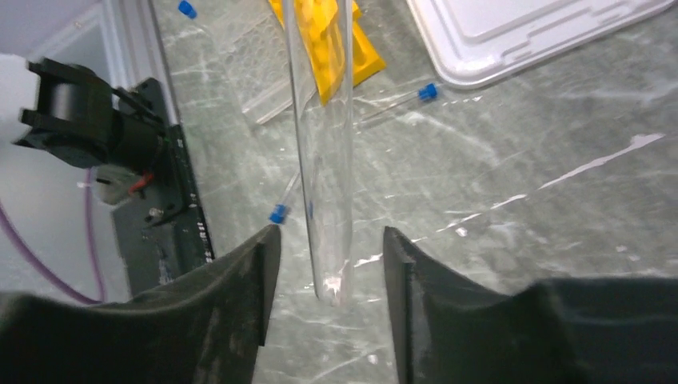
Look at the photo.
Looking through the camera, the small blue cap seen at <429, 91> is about 13.3 inches away.
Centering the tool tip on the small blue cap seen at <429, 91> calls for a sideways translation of 3.4 inches to the right.
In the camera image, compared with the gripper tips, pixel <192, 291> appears lower.
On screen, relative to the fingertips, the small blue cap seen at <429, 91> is higher.
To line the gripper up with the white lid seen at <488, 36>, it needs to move 5.4 inches to the right.
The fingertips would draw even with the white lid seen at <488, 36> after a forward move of 9.3 inches.
